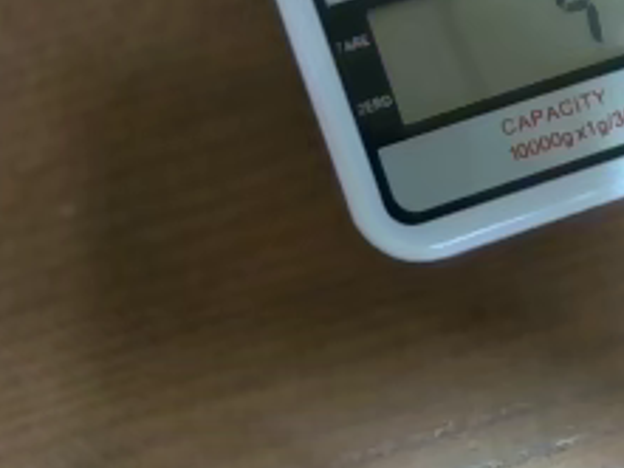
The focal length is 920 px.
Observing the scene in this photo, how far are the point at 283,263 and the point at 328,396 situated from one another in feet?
0.082

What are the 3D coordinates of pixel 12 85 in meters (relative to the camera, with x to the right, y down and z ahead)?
(-0.051, -0.026, 0.178)

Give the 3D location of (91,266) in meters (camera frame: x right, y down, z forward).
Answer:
(-0.037, 0.006, 0.173)

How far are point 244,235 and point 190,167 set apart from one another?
1.5cm

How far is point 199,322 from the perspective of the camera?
17.0cm

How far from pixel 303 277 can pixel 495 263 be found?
35 millimetres

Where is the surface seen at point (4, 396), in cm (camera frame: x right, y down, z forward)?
(-5.2, 2.9, 17.3)

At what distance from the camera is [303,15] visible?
0.153 m

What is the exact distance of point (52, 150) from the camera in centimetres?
17.6

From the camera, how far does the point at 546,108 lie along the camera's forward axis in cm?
15.1

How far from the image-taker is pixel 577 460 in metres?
0.161

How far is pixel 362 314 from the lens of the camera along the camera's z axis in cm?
16.7

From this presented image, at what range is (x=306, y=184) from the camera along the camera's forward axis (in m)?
0.170

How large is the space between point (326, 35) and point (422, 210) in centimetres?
3.2

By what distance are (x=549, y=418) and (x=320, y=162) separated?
0.205 ft

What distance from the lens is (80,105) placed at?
0.578 ft

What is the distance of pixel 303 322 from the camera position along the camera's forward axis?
0.168 metres

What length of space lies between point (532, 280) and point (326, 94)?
0.164ft
